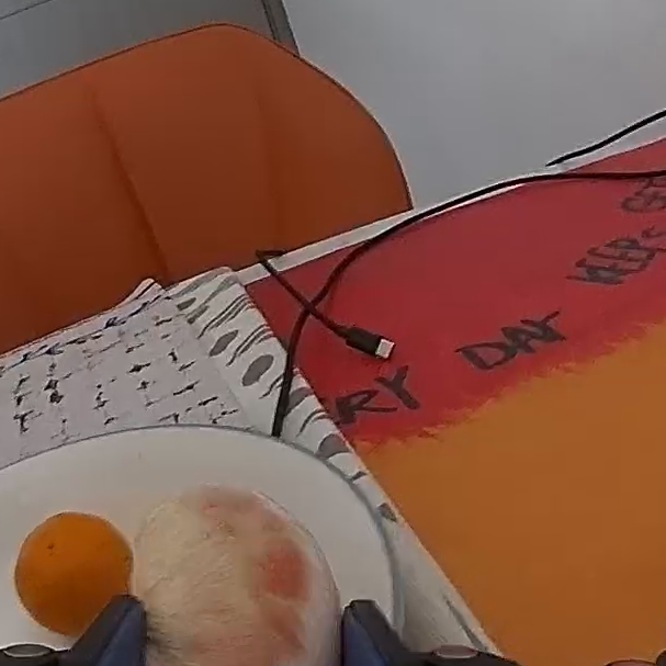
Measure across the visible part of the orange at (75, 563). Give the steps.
Physical size ≈ 3.7 cm
Endpoints: (26, 609), (114, 528)
Size in the image = √((114 - 26)² + (609 - 528)²) = 120 px
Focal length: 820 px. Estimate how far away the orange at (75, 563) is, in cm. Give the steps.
Distance = focal length · physical size / size in the image = 820 · 3.7 / 120 = 25.3 cm
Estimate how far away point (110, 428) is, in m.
0.378
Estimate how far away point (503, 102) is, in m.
0.994
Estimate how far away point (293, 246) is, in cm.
76.6
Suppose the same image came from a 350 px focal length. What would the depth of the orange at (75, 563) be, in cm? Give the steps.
Distance = focal length · physical size / size in the image = 350 · 3.7 / 120 = 10.8 cm
